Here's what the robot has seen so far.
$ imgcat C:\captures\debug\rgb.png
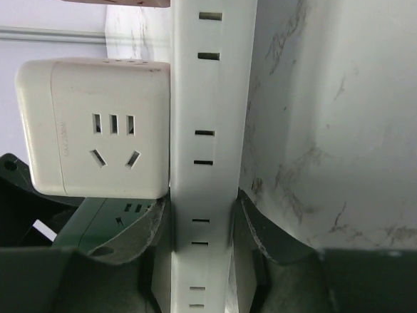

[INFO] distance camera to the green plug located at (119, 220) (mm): 157
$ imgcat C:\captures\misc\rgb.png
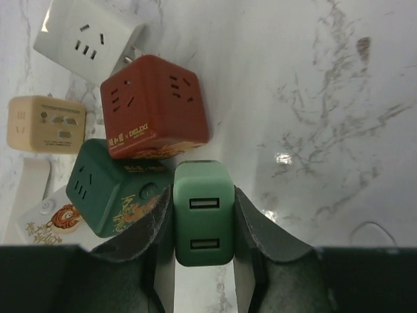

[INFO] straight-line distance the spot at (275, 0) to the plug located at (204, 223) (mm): 157
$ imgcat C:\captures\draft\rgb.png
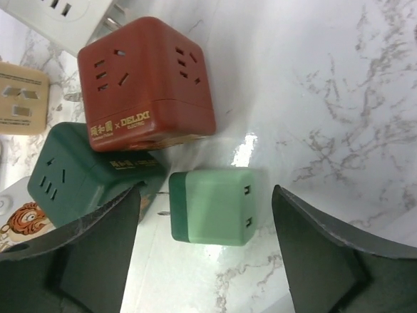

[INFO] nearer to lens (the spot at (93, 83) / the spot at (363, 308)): spot at (363, 308)
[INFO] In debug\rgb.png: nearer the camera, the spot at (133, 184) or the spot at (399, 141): spot at (399, 141)
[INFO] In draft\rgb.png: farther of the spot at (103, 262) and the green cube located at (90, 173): green cube located at (90, 173)
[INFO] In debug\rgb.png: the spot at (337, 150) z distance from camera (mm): 105
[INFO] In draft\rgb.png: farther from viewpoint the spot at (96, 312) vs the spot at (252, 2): spot at (252, 2)
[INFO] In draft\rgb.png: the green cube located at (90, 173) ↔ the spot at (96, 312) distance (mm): 76
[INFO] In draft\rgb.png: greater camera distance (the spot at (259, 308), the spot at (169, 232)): spot at (169, 232)
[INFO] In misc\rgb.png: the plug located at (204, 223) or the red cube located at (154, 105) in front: plug
